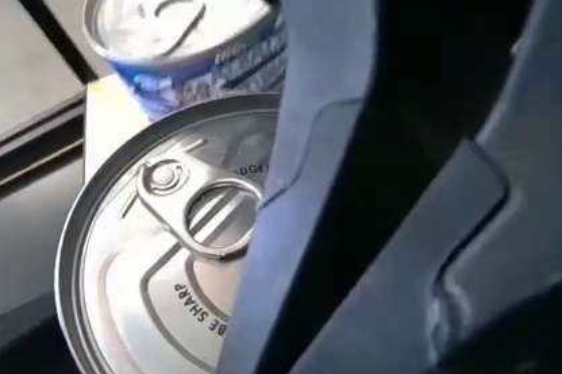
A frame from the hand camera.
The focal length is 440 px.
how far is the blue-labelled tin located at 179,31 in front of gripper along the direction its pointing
Around 8.7 cm
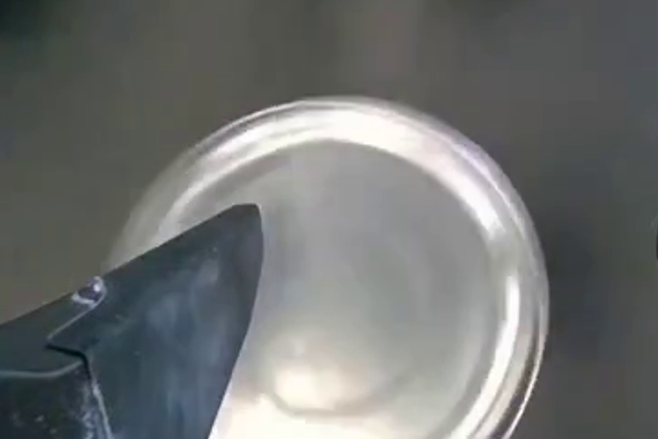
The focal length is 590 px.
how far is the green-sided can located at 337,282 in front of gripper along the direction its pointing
Around 2.6 cm
